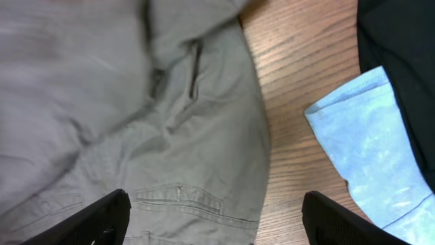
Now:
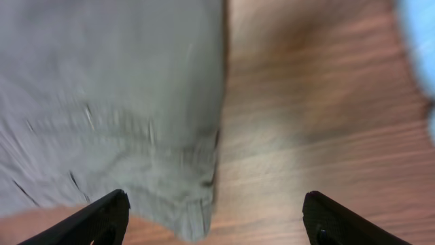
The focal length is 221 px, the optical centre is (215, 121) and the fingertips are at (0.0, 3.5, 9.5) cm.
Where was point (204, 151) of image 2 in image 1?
[254, 222]
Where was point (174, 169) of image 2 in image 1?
[232, 234]
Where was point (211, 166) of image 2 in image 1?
[255, 231]
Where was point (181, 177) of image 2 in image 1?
[236, 239]
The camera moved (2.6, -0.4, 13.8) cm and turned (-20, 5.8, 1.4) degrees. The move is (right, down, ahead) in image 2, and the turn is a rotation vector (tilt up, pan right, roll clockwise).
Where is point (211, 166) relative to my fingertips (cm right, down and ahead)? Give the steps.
Same point in image 1: (255, 231)
Lens distortion: small
With the camera's turn undone = (255, 231) rotated by (20, -5.8, -1.4) degrees = (231, 145)
Parallax in y = 145 - 166 = -21 px
Pixels from centre = 145 - 121 = 24 px
Depth = (focal length * move down - pixels from centre * move ahead) / parallax = (221 * (-0.4) - 24 * 13.8) / (-21) = (-88.4 - 331.2) / (-21) = -419.6 / (-21) = 20.0 cm
Right of the camera = (x - centre x) * depth / focal length = (211 - 215) * 20.0 / 221 = -0.4 cm
Down from the camera = (y - centre y) * depth / focal length = (166 - 121) * 20.0 / 221 = 4.1 cm
From the fingertips = (right, down, depth) - fingertips = (-0.4, 4.1, 20.0) - (0.0, 3.5, 9.5) = (-0.4, 0.6, 10.5) cm
Between the fingers? no
